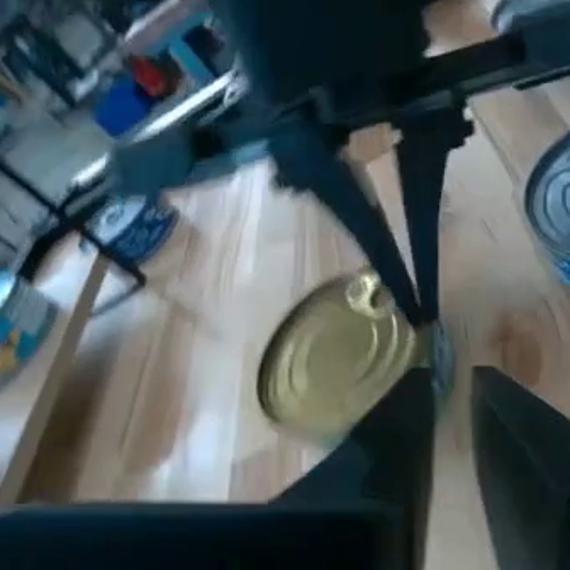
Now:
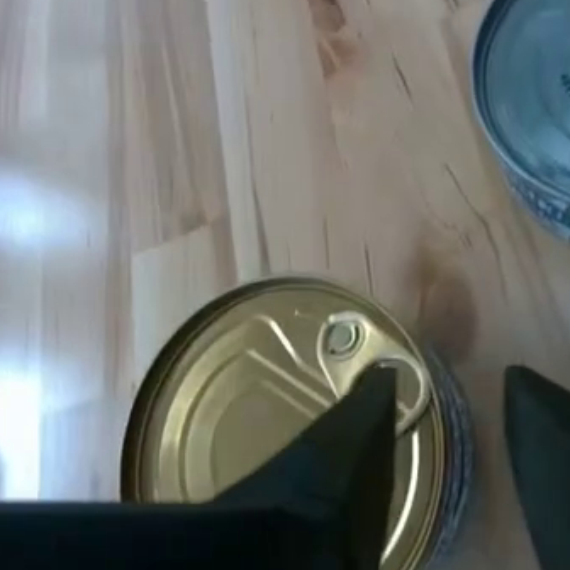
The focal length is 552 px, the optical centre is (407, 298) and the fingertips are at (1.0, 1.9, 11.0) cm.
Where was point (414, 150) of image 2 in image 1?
[497, 266]
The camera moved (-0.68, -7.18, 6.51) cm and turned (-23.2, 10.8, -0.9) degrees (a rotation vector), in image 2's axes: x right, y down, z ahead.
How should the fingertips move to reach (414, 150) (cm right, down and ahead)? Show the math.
Same point in image 1: (497, 266)
Lens distortion: small
Corrected for the turn = (497, 266) rotated by (23.2, -10.8, 0.9) degrees = (397, 25)
Disparity in y = 25 - 150 = -125 px
Pixels from centre = 25 - 298 = -273 px
Depth = (focal length * move down - pixels from centre * move ahead) / disparity = (552 * (-7.18) - (-273) * 6.51) / (-125) = (-3963.36 - (-1777.23)) / (-125) = -2186.13 / (-125) = 17.5 cm
Right of the camera = (x - centre x) * depth / focal length = (414 - 407) * 17.5 / 552 = 0.2 cm
Down from the camera = (y - centre y) * depth / focal length = (150 - 298) * 17.5 / 552 = -4.7 cm
From the fingertips = (right, down, depth) - fingertips = (0.2, -4.7, 17.5) - (1.0, 1.9, 11.0) = (-0.8, -6.6, 6.5) cm
Would closing now pinch that exact spot? no
